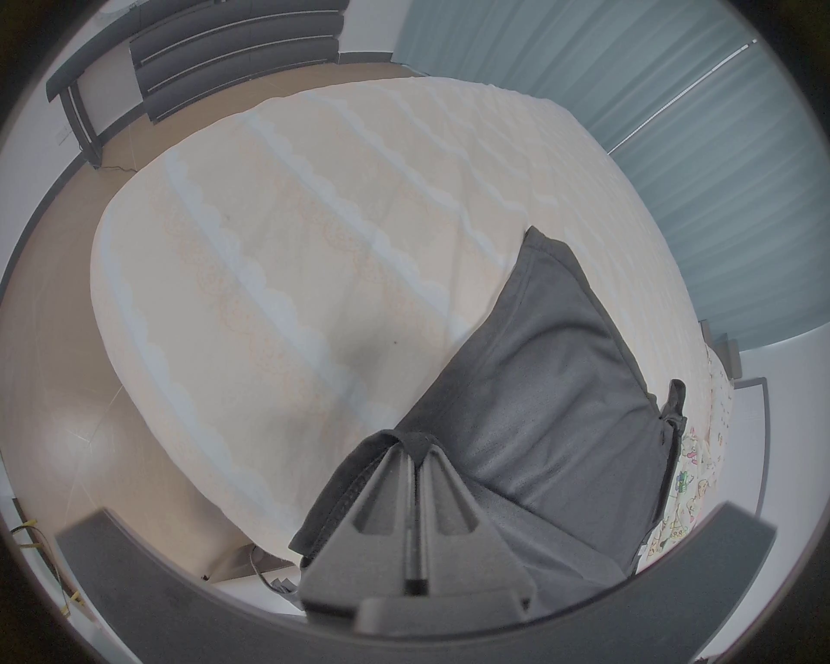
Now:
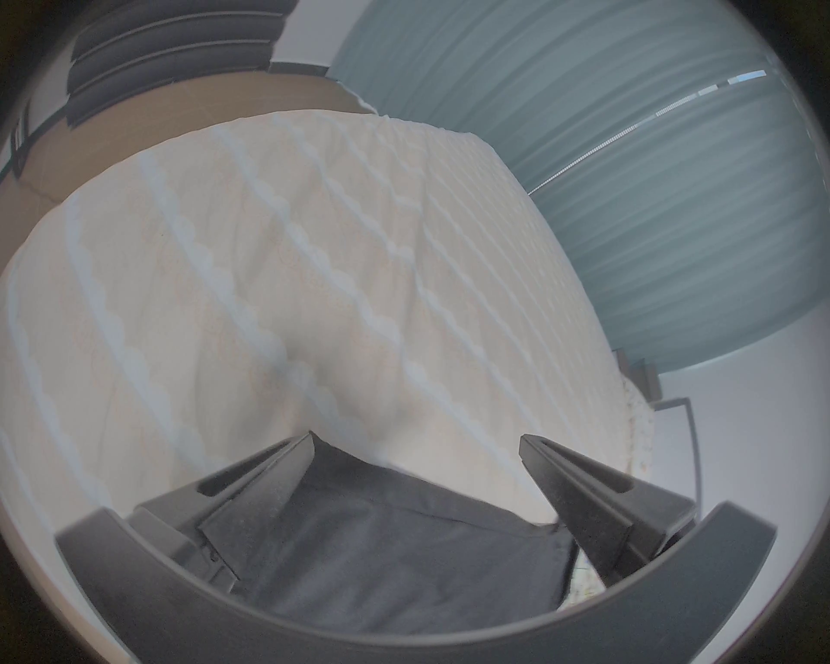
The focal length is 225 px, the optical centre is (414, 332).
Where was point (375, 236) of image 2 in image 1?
[524, 157]
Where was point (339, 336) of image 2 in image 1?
[526, 198]
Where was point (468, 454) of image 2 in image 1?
[606, 298]
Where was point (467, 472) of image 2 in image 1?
[608, 310]
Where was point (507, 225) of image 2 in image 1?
[596, 172]
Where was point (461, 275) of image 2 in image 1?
[576, 192]
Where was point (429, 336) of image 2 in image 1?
[569, 217]
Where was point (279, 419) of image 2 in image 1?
[509, 225]
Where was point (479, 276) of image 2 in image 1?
[587, 197]
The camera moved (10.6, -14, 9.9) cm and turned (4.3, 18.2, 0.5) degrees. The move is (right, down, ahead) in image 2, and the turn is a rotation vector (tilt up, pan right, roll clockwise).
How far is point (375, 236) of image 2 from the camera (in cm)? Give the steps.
In image 1: (524, 157)
Lens distortion: too large to triangulate
Depth ≈ 21.1 cm
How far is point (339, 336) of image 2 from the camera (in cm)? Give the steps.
In image 1: (526, 198)
Lens distortion: too large to triangulate
Depth ≈ 16.0 cm
